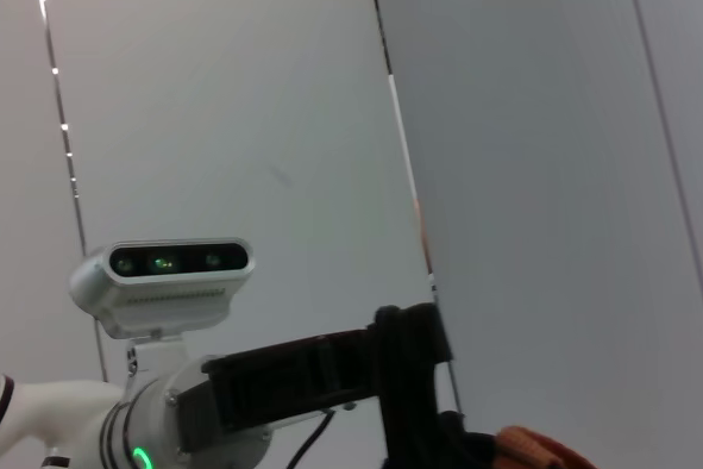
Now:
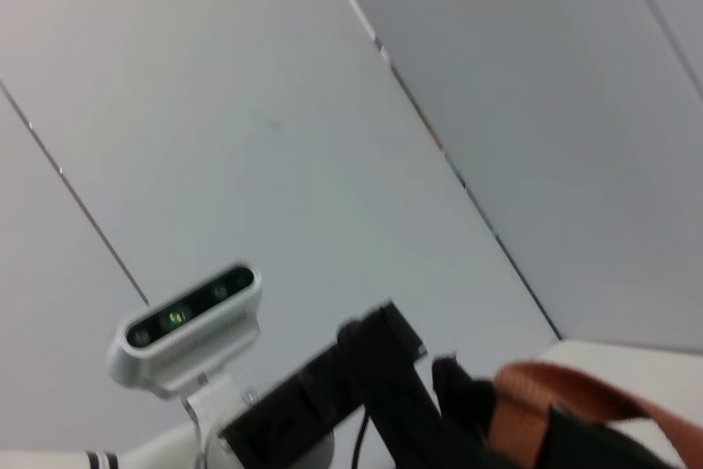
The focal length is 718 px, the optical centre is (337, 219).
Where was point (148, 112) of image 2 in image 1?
[190, 112]
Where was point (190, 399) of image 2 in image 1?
[138, 347]
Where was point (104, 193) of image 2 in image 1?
[115, 166]
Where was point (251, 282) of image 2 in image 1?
[244, 266]
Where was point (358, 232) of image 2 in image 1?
[334, 306]
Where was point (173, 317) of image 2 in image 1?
[159, 263]
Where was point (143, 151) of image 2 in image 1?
[169, 144]
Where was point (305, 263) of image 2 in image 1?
[272, 313]
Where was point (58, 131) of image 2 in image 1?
[101, 93]
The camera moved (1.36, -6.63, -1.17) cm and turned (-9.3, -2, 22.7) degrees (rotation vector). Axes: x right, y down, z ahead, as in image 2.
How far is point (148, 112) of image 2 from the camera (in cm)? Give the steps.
Match in image 1: (190, 112)
Lens distortion: small
With the camera's turn undone = (190, 112) rotated by (9.3, 2, -22.7) degrees = (158, 56)
Parallax in y = 56 − 112 = -56 px
Pixels from centre = 56 − 219 = -163 px
Depth = (focal length × move down − pixels from centre × move ahead) / parallax = (718 × (-6.63) − (-163) × (-1.17)) / (-56) = (-4760.34 − 190.71) / (-56) = -4951.05 / (-56) = 88.4 cm
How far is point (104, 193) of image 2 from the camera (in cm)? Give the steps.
Match in image 1: (115, 166)
Lens distortion: small
With the camera's turn undone = (115, 166) rotated by (9.3, 2, -22.7) degrees = (112, 137)
Parallax in y = 137 − 193 = -56 px
Pixels from centre = 137 − 219 = -82 px
Depth = (focal length × move down − pixels from centre × move ahead) / parallax = (718 × (-6.63) − (-82) × (-1.17)) / (-56) = (-4760.34 − 95.94) / (-56) = -4856.28 / (-56) = 86.7 cm
